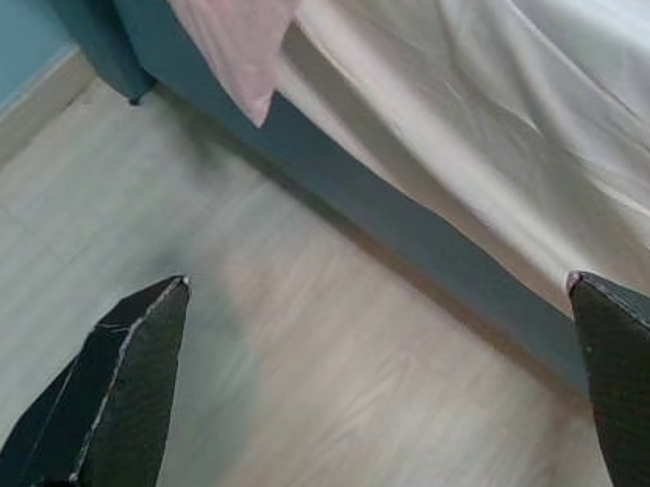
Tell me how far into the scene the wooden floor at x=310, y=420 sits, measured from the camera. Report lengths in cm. 66.8
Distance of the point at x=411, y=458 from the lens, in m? 0.650
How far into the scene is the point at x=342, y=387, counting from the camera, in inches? 26.7
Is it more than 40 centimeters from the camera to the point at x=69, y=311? Yep.
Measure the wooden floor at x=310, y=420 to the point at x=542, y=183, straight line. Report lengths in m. 0.417
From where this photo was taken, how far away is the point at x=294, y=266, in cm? 72.7
